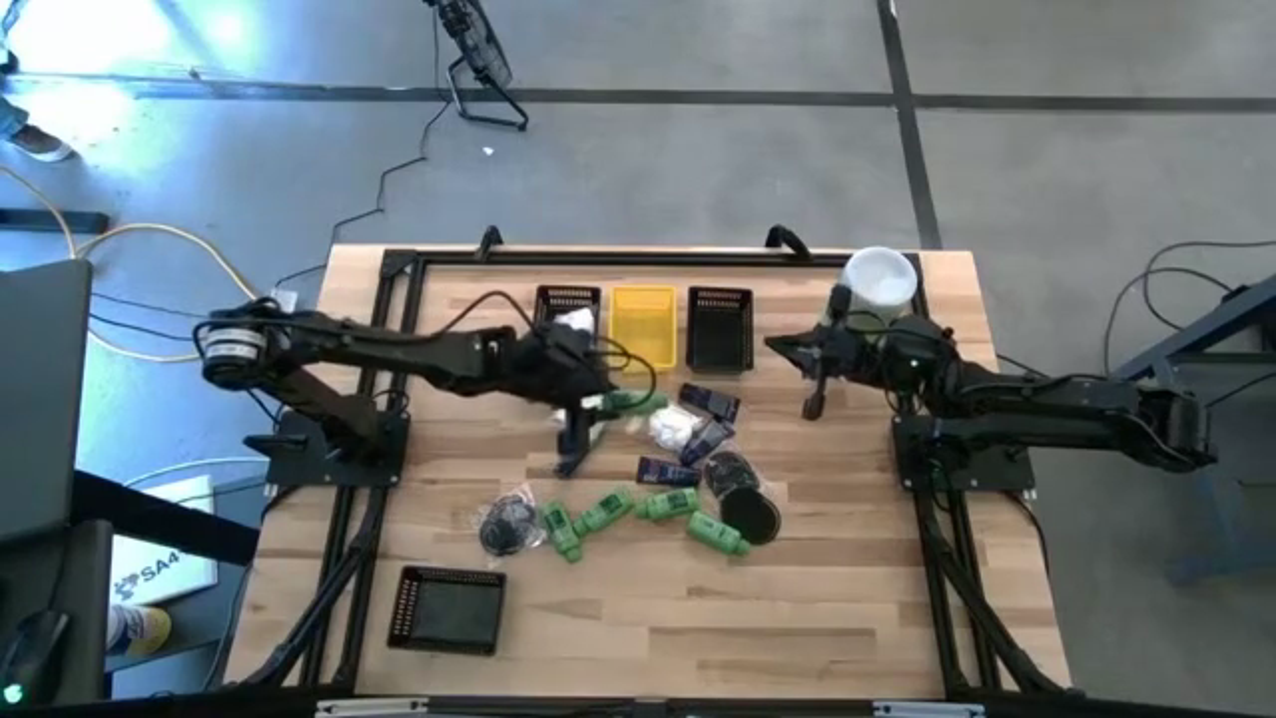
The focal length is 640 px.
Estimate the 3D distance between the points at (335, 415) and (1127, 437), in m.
0.987
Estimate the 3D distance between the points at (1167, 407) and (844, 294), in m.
0.391
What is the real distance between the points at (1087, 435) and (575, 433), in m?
0.653
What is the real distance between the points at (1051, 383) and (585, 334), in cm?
60.3
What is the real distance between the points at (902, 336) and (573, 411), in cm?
44.2
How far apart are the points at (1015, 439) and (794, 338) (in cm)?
33.0
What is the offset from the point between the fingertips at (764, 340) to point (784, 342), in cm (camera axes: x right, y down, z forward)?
2.6, 0.3, -0.8
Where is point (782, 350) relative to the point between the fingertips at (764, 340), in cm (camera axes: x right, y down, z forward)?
2.2, 1.4, -1.5
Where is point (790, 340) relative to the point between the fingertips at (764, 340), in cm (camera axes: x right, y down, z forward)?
3.3, 0.0, -1.5
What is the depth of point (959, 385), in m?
0.817
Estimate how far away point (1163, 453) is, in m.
0.720
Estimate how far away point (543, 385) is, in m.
0.849
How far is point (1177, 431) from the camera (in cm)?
72.3
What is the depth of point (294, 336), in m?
0.676
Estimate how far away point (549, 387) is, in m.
0.855
